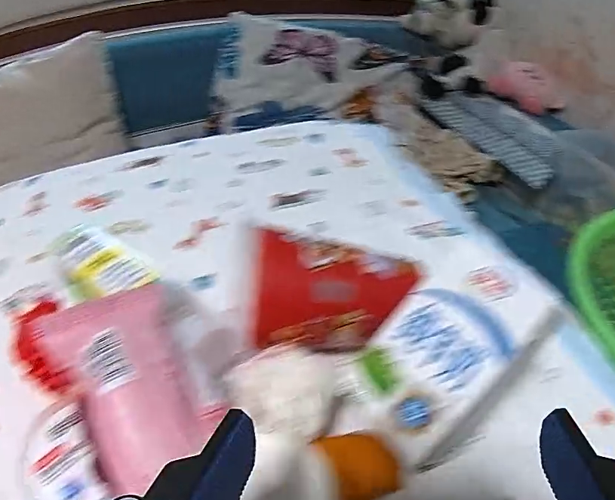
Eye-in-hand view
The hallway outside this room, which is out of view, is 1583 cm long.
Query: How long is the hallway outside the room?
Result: 1583 cm
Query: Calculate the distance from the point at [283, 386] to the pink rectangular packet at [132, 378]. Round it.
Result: Around 7 cm, point to point.
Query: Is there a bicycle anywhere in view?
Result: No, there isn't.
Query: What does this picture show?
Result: A blurry view of a table with a patterned white cover holding assorted packets and other items, with cushions and a blue seat behind it.
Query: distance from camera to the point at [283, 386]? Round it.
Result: I'd say 22 cm.
